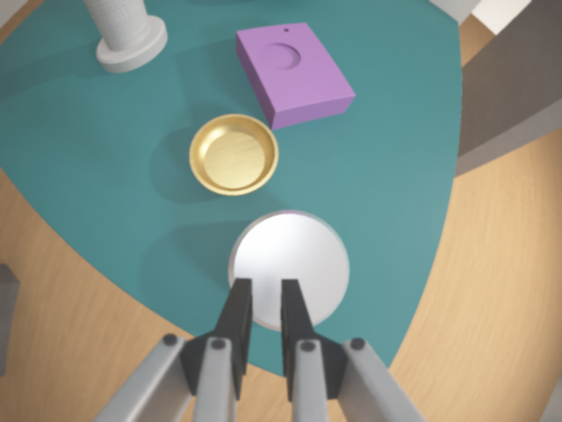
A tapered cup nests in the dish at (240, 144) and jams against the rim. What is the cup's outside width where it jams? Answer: around 66 mm
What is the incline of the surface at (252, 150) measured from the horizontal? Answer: around 0°
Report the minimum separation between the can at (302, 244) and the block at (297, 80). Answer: around 80 mm
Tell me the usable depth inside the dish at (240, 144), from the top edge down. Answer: around 15 mm
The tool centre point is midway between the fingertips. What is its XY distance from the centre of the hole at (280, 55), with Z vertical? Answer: around 202 mm
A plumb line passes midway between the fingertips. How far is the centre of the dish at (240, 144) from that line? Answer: around 104 mm
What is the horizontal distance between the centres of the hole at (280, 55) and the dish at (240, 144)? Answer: around 105 mm
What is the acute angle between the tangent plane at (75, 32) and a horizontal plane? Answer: around 0°
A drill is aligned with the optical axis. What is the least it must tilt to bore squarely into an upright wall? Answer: around 76°
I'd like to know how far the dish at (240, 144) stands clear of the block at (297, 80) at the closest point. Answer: around 9 mm
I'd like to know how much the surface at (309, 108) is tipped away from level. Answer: around 89°
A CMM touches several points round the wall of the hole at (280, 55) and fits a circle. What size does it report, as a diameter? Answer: around 40 mm
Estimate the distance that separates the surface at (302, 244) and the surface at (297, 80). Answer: around 141 mm
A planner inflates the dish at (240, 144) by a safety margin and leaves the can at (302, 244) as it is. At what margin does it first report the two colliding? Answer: around 23 mm
